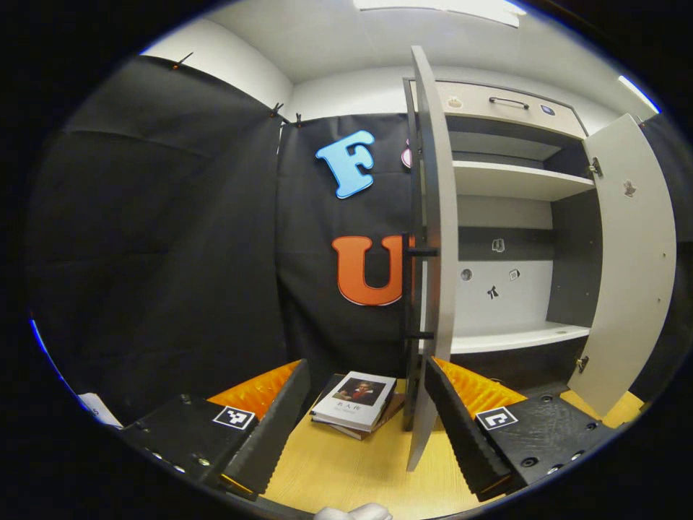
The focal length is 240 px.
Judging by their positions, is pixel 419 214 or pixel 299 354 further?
pixel 299 354

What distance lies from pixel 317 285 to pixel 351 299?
0.146 m

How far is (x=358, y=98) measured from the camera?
106.8 centimetres

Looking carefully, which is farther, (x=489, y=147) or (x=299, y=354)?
(x=299, y=354)

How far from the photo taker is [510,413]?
0.054 m

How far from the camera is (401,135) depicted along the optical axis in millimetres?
826

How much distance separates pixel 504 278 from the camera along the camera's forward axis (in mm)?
595

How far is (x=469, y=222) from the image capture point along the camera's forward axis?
0.612 meters

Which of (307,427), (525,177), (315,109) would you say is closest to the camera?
(525,177)

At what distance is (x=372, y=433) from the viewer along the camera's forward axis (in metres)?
0.469

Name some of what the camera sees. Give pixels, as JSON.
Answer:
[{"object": "wooden floor", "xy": [347, 469]}]

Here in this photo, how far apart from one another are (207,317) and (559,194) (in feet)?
3.609

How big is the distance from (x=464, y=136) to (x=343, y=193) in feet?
1.724

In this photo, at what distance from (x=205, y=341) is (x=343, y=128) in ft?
3.500

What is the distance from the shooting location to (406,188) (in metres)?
0.834

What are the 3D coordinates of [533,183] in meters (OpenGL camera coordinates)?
(0.433, 0.214, -0.386)

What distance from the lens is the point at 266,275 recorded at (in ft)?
2.660

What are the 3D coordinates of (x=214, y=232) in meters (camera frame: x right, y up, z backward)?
(-0.400, 0.093, -0.614)
